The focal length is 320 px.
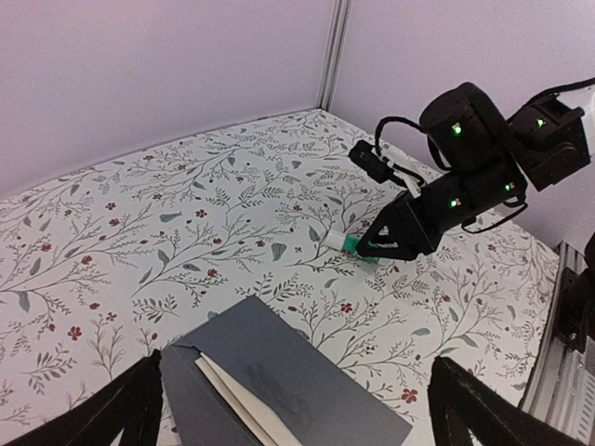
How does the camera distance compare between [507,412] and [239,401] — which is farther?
[239,401]

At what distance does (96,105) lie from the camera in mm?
460

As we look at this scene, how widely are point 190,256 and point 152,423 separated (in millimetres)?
303

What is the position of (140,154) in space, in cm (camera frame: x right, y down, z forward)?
(-28.7, -11.9, 53.7)

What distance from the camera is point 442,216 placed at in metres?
0.307

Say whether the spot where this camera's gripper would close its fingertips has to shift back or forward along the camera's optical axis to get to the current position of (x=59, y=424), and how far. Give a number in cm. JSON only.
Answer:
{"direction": "back", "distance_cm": 4.4}

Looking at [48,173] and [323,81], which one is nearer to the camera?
[48,173]

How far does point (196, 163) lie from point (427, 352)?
46.2 cm

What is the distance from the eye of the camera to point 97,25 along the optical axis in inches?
15.00

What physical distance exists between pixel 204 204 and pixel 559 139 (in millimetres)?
446

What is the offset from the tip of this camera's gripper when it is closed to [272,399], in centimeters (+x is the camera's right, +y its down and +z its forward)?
(-1.9, 10.3, 14.8)

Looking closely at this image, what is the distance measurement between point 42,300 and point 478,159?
0.484m

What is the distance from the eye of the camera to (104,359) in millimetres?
251

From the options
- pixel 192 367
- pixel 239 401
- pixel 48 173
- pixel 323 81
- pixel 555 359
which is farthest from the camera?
pixel 323 81

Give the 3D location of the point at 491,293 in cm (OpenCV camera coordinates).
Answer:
(28.6, 10.8, 39.3)

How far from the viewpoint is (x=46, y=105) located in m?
0.391

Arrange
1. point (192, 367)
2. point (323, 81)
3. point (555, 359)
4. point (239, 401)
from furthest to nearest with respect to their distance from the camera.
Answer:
point (323, 81) → point (555, 359) → point (192, 367) → point (239, 401)

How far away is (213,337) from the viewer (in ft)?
0.937

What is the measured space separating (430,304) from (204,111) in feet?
1.857

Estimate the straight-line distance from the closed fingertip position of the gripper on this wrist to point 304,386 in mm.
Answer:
196

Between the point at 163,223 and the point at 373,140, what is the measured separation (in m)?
0.520

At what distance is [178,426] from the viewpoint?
0.217 m

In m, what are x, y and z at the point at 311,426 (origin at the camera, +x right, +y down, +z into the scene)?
(0.015, 0.176, 0.230)

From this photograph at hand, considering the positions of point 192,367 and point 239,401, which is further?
point 192,367

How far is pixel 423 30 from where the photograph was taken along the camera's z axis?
0.601 metres

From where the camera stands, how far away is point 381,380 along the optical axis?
282 millimetres

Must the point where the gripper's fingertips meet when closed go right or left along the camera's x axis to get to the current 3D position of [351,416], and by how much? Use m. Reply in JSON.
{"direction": "right", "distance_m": 0.051}
